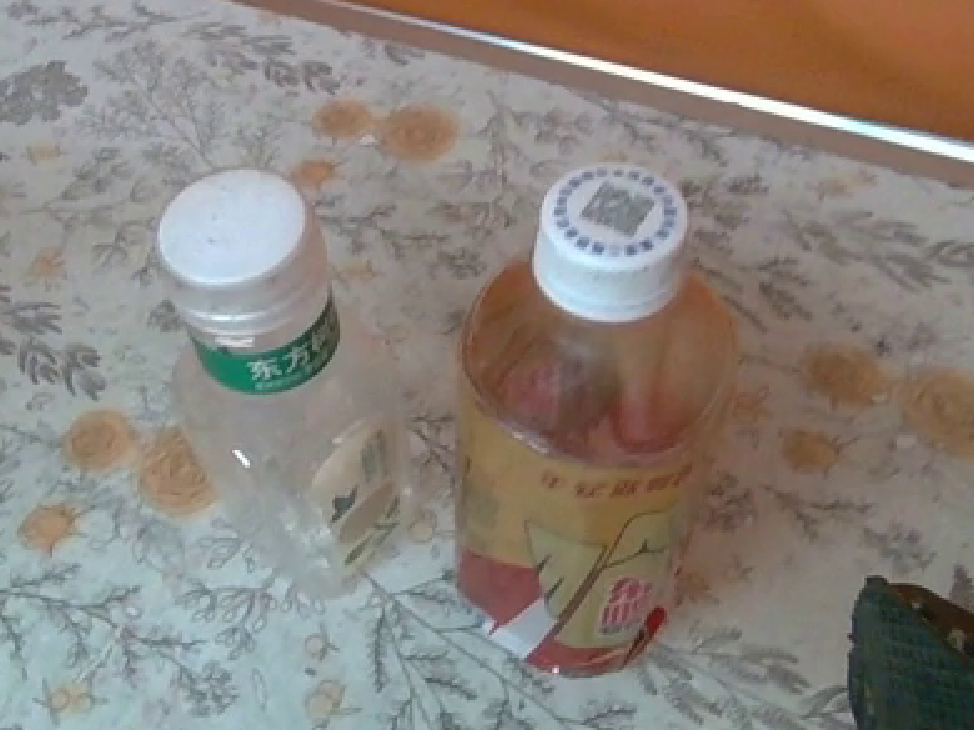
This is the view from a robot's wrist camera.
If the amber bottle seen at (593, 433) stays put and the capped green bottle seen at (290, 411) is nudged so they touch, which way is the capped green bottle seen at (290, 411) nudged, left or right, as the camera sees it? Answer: Right.
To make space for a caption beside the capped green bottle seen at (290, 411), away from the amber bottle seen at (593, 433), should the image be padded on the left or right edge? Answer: Left.
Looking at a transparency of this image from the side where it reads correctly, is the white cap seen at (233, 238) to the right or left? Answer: Left.
